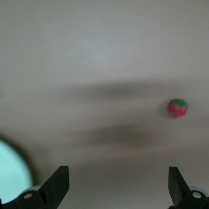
[request] Please find the distance between the mint-green plate at (6, 167) and the gripper's fingertips. In inches, please.
[reply] 10.1 inches.
